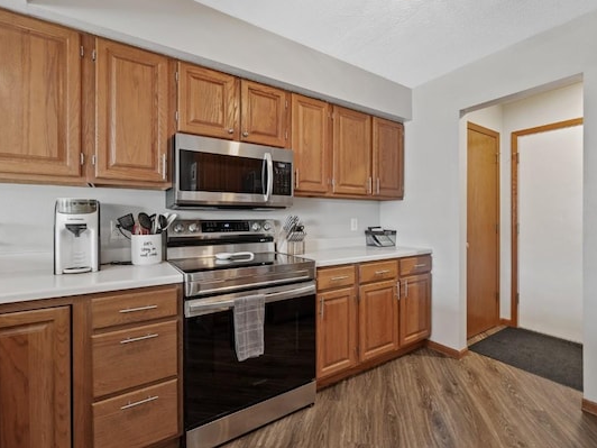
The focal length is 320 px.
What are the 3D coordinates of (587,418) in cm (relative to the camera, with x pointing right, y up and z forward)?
(173, -116, 179)

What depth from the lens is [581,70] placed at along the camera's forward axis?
189 centimetres

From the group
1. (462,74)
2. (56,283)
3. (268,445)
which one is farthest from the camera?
(462,74)

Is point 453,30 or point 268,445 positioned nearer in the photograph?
point 268,445

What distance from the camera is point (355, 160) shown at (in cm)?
275

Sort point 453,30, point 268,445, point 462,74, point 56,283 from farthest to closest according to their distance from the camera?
point 462,74, point 453,30, point 268,445, point 56,283

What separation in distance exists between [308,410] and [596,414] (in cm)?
175

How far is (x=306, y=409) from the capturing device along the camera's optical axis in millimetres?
2045

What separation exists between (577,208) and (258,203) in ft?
9.84

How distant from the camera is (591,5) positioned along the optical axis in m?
1.78

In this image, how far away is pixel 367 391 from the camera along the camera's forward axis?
221 cm

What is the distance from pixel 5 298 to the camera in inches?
51.3

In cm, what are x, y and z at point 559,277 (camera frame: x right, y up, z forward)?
(259, -53, 299)

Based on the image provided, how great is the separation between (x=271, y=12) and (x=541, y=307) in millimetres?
3629

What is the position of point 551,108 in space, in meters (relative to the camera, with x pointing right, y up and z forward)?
(2.54, 1.16, 3.00)

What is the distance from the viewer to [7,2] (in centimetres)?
155

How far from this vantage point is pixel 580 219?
2827mm

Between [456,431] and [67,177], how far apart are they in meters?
2.52

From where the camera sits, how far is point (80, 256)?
1.76 m

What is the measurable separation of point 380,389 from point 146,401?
1497 millimetres

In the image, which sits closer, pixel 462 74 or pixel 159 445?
pixel 159 445

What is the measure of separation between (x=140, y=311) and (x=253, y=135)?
4.24 ft

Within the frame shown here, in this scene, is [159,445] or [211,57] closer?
[159,445]
